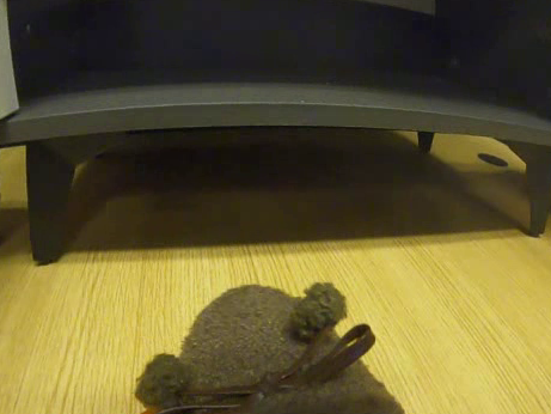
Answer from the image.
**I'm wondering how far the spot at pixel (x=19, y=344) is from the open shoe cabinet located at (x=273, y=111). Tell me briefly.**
The distance is about 9.5 in.

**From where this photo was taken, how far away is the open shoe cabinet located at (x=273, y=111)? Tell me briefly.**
9.1 in or so.

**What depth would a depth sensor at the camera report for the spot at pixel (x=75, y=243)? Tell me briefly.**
About 12.2 in from the camera.

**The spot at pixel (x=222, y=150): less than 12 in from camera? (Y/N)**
N.

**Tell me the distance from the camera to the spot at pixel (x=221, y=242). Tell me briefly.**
Around 13.0 in.

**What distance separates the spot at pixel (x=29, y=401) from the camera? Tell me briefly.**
Maybe 6.3 in.

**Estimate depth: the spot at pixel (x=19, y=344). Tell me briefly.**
About 7.8 in from the camera.

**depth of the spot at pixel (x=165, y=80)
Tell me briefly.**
About 11.9 in.

